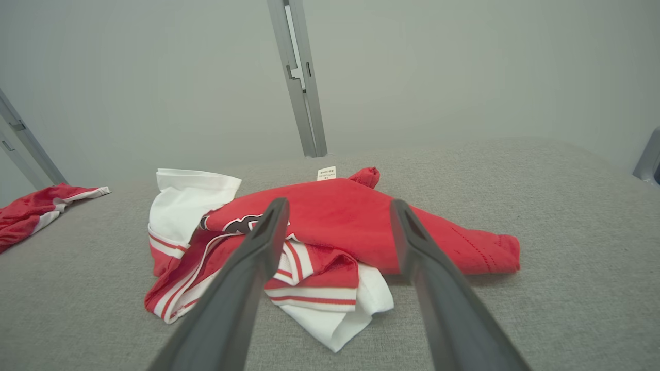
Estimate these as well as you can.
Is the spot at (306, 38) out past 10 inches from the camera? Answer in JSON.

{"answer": true}

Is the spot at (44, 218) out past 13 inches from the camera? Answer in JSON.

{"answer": true}

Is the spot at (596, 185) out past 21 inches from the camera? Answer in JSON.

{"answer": false}

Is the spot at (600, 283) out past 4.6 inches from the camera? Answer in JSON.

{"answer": true}

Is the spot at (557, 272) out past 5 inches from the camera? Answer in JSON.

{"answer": true}

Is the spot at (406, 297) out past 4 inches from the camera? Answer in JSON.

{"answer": true}

